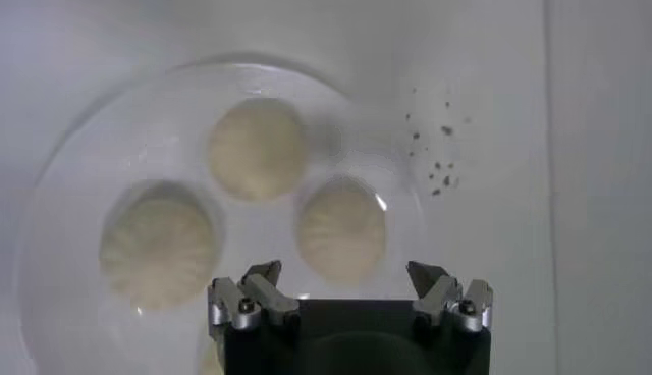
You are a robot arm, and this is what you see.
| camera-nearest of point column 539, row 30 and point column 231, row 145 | Point column 231, row 145 |
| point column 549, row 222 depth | 414 millimetres |
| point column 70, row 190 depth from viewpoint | 244 millimetres |
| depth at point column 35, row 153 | 257 millimetres |
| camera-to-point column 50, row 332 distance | 241 millimetres |
